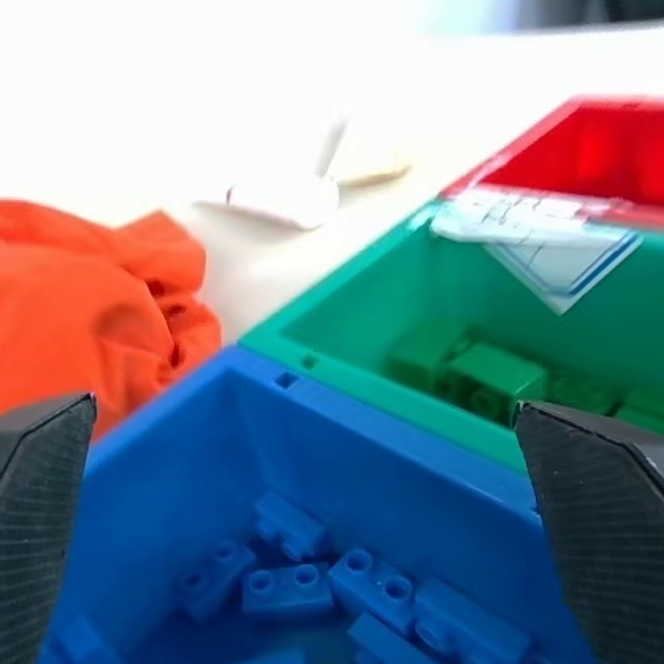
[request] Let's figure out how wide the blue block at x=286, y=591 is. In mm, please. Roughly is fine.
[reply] The blue block at x=286, y=591 is approximately 16 millimeters in width.
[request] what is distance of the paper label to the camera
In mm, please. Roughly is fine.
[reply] The estimated depth of the paper label from the camera is 239 millimeters.
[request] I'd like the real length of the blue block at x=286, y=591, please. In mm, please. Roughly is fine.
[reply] Based on the photo, the length of the blue block at x=286, y=591 is estimated at 30 millimeters.
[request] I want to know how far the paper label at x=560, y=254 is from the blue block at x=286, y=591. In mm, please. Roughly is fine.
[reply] The paper label at x=560, y=254 and the blue block at x=286, y=591 sit about 163 millimeters from each other.
